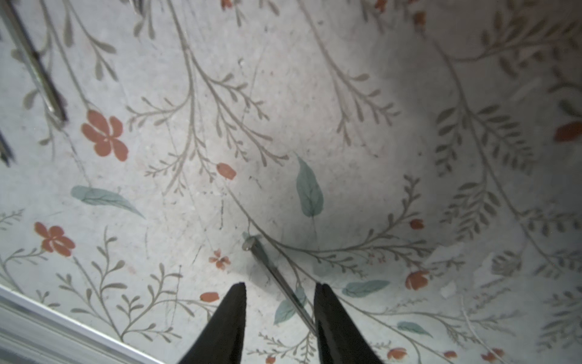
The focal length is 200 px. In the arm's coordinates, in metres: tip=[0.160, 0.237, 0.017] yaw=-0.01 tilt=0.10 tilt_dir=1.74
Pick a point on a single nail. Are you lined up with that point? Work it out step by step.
Single nail: pixel (274, 270)
Where the gripper would land: (284, 274)
Offset right in the picture ≈ -0.005 m
Offset up in the picture ≈ 0.002 m
Picture right, in the arm's axes = (cos(yaw), sin(yaw)) = (cos(-0.01), sin(-0.01)) = (1.000, -0.010)
Picture up, in the arm's axes = (-sin(yaw), cos(yaw)) = (0.010, 1.000)
Move = offset right × picture right + offset up × picture up = -0.005 × (1.000, -0.010) + 0.002 × (0.010, 1.000) = (-0.005, 0.002) m
Target = tip + move = (0.160, 0.237) + (-0.005, 0.002) = (0.155, 0.239) m
Distance to move = √((-0.005)² + 0.002²) = 0.005 m
Lined up (within 0.02 m)? 0.005 < 0.02, so yes
